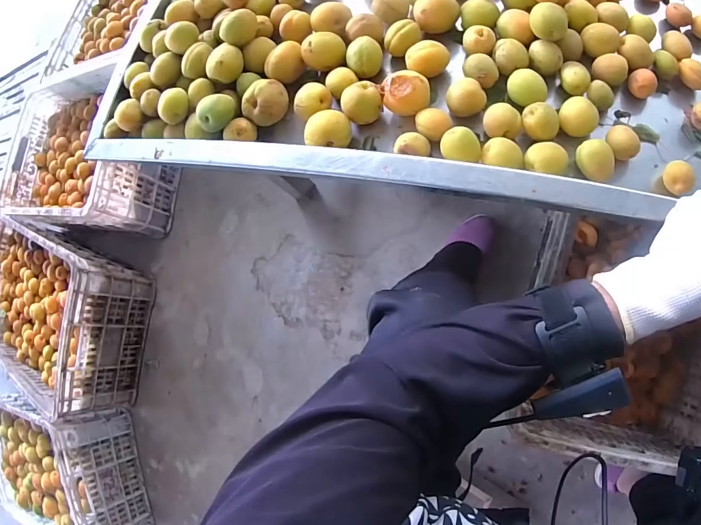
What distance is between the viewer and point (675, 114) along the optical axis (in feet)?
1.092

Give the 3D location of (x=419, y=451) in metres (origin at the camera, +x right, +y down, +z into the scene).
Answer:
(0.038, 0.117, 0.239)

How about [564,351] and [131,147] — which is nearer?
[564,351]

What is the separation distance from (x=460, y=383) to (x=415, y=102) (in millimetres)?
259

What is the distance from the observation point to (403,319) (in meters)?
0.337

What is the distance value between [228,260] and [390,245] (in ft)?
1.188

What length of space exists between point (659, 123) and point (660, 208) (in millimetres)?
128

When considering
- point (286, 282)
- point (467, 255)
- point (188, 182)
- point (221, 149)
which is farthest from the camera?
point (188, 182)

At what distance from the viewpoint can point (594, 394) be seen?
0.804 feet

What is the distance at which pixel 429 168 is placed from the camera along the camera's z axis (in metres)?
0.343

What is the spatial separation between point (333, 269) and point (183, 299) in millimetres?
379

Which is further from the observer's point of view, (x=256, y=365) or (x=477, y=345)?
(x=256, y=365)

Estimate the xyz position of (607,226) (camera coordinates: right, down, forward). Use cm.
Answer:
(44.2, -6.2, 63.0)

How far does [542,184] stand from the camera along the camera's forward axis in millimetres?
314

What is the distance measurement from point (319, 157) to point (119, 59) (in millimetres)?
381

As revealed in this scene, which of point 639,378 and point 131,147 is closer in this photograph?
point 131,147

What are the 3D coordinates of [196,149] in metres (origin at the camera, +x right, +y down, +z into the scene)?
(-0.168, -0.116, 0.417)

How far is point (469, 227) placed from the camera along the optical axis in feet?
2.450

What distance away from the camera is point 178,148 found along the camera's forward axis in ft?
1.392

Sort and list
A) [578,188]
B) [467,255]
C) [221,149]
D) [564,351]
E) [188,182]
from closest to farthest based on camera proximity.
1. [564,351]
2. [578,188]
3. [221,149]
4. [467,255]
5. [188,182]

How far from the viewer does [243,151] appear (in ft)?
1.309

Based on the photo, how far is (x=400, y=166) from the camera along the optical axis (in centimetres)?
35.1

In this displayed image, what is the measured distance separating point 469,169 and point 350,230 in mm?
512
